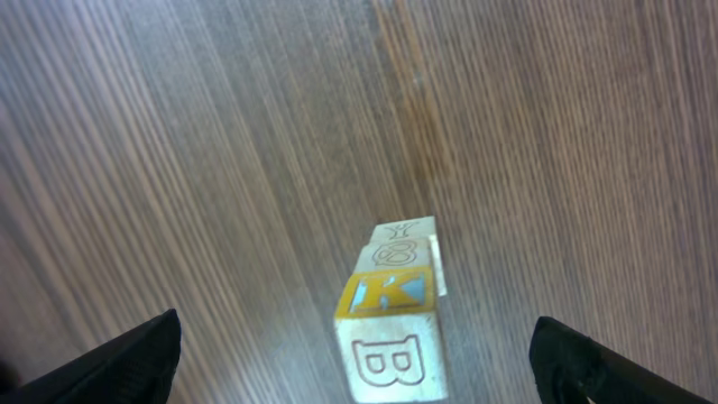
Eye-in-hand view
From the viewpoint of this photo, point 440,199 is 7 inches away.
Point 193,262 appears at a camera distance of 8 inches.
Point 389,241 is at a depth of 6 inches.
